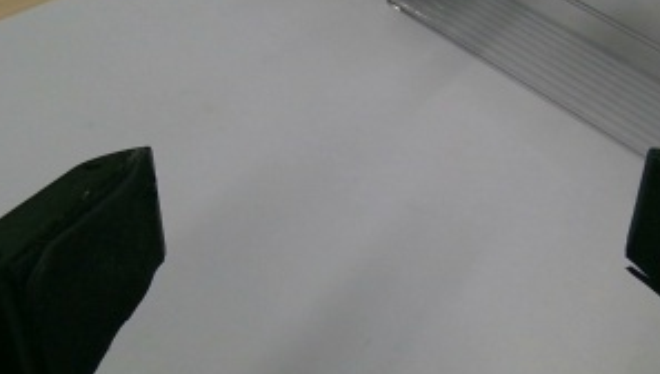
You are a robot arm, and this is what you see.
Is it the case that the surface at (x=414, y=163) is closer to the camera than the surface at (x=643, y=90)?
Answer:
Yes.
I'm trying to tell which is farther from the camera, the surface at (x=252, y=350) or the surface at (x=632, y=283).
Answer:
The surface at (x=632, y=283).
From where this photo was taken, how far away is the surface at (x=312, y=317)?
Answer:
About 22.8 centimetres.
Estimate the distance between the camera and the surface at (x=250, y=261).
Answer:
About 24.0 centimetres.
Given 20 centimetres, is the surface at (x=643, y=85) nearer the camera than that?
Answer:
No.
